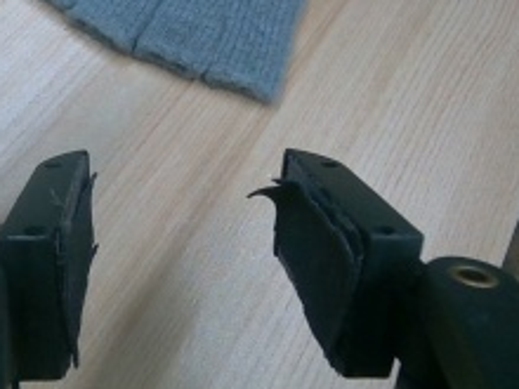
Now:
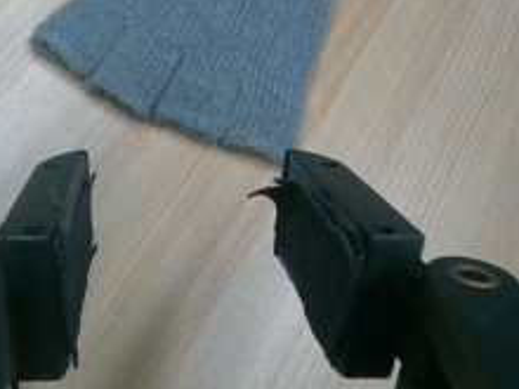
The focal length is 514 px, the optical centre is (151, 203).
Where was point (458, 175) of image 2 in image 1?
[447, 120]
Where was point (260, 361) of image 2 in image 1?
[237, 296]
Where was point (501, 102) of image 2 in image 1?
[494, 49]
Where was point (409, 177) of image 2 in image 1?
[396, 120]
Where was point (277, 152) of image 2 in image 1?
[261, 88]
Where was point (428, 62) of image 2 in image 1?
[420, 7]
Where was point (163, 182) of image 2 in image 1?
[143, 116]
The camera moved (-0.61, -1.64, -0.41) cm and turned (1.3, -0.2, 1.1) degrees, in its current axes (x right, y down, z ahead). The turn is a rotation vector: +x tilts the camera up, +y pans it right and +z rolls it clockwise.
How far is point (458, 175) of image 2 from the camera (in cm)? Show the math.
Match in image 1: (447, 120)
Lens distortion: small
Corrected for the turn = (447, 120) rotated by (-1.3, 0.2, -1.1) degrees = (447, 126)
Parallax in y = 126 - 175 = -49 px
Pixels from centre = 126 - 203 = -77 px
Depth = (focal length * move down - pixels from centre * move ahead) / parallax = (514 * (-1.64) - (-77) * (-0.41)) / (-49) = (-842.96 - 31.57) / (-49) = -874.53 / (-49) = 17.8 cm
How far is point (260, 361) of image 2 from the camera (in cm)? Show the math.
Match in image 1: (237, 296)
Lens distortion: small
Corrected for the turn = (237, 296) rotated by (-1.3, 0.2, -1.1) degrees = (241, 306)
Parallax in y = 306 - 361 = -55 px
Pixels from centre = 306 - 203 = 103 px
Depth = (focal length * move down - pixels from centre * move ahead) / parallax = (514 * (-1.64) - 103 * (-0.41)) / (-55) = (-842.96 - (-42.23)) / (-55) = -800.73 / (-55) = 14.6 cm
